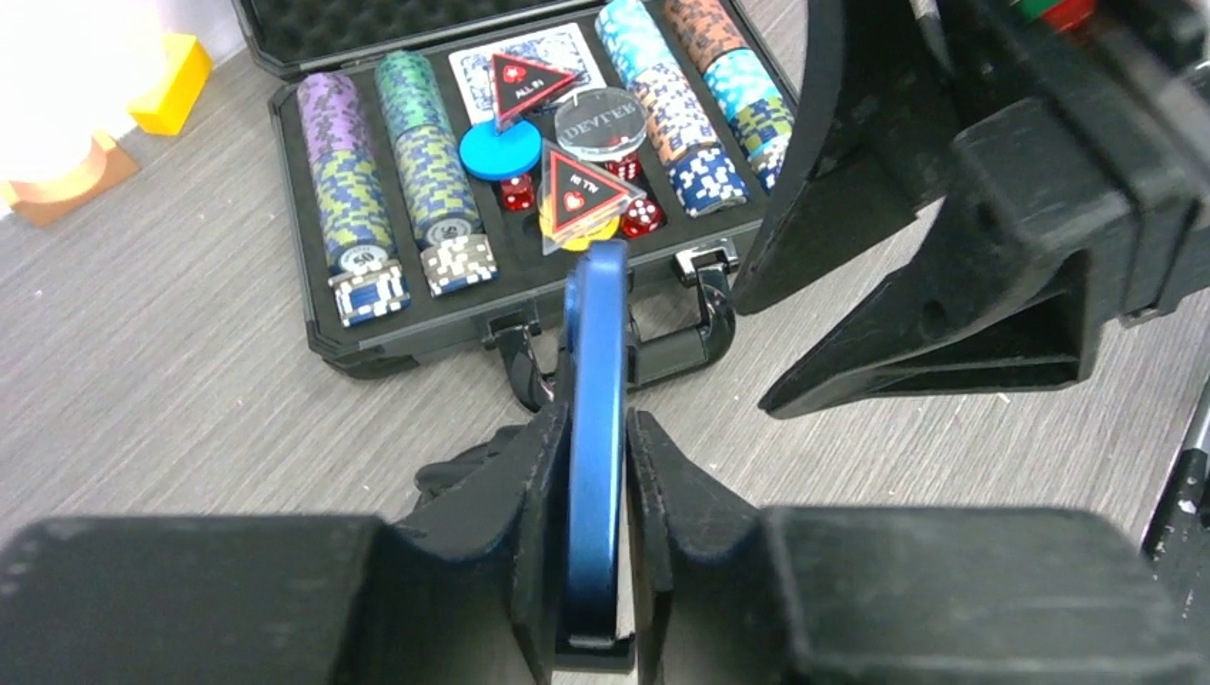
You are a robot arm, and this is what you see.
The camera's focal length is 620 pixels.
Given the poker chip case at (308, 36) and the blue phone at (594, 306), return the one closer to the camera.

The blue phone

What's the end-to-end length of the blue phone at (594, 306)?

Approx. 0.067 m

